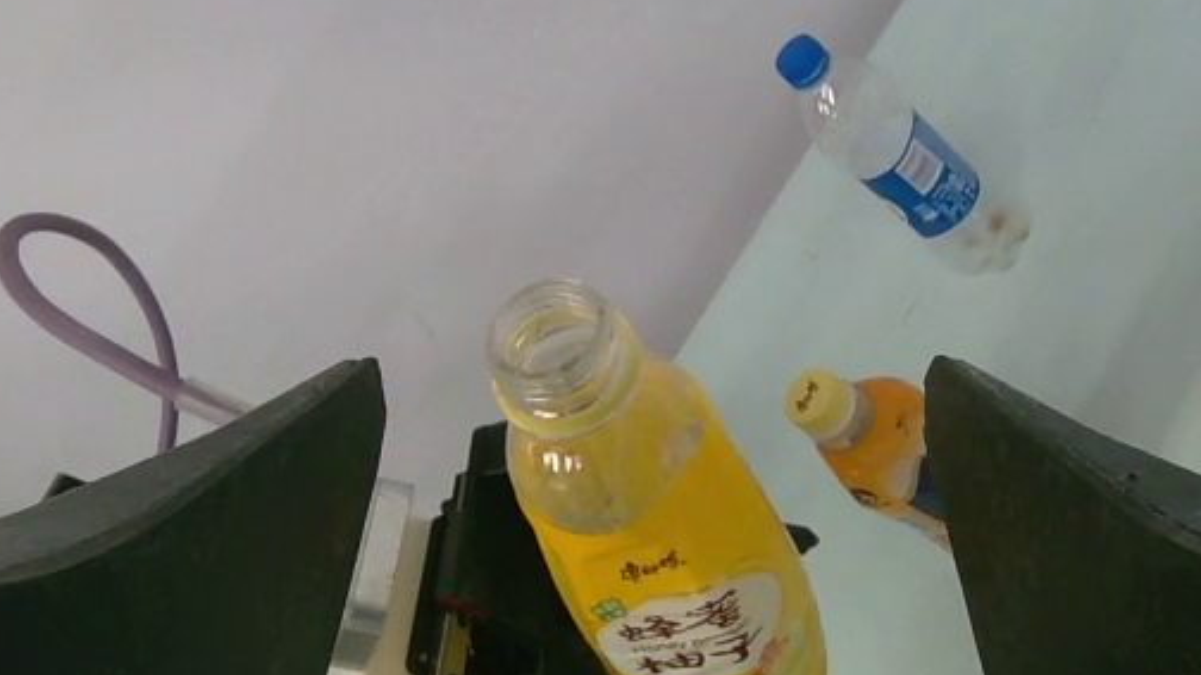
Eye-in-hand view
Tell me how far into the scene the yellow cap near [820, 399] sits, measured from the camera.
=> I'd say 42.8cm.
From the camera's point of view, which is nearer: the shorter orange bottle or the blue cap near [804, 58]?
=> The shorter orange bottle sits closer.
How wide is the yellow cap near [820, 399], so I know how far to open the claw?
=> Just about 3.0cm.
